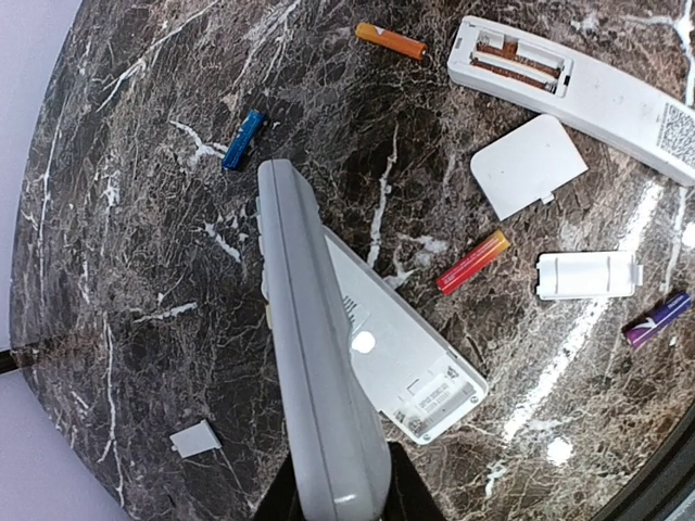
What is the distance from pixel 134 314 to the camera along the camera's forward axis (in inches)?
11.55

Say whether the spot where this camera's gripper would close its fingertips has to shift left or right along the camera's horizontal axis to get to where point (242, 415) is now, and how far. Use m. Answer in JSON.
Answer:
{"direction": "left", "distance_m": 0.074}

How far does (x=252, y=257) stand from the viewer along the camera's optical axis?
0.239m

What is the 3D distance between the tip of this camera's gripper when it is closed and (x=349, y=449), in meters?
0.038

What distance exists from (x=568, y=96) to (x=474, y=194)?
7.2 cm

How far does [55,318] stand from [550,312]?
0.496 metres

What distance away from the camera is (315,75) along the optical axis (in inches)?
8.29

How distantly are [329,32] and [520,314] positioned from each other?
20.2 centimetres

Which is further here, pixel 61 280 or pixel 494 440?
pixel 61 280

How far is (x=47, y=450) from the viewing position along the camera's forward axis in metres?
0.408

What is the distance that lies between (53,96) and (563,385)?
577mm

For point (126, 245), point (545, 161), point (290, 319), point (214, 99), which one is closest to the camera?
point (290, 319)

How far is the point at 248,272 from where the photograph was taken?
0.790ft

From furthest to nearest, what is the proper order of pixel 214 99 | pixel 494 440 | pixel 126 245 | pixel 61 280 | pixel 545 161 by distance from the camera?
pixel 61 280, pixel 126 245, pixel 214 99, pixel 494 440, pixel 545 161

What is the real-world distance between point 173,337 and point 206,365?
0.039 m

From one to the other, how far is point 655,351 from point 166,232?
338 mm

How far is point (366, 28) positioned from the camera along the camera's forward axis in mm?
187

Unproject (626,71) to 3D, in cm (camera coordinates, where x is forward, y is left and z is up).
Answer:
(14.3, -15.8, 10.5)

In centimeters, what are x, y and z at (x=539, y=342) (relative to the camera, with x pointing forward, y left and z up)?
(17.8, -10.8, -4.3)

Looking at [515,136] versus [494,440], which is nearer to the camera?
[515,136]

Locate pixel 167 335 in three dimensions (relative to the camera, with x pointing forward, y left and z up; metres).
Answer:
(0.278, 0.139, -0.060)

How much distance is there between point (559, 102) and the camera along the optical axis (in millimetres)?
144

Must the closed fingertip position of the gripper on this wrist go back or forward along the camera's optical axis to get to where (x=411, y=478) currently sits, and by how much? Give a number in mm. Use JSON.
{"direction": "back", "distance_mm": 21}

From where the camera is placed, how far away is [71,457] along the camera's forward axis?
40.4cm

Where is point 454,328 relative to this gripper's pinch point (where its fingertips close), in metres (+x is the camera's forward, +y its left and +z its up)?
(0.102, -0.061, 0.018)

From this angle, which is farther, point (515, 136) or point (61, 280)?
point (61, 280)

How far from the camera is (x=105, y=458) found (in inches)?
14.05
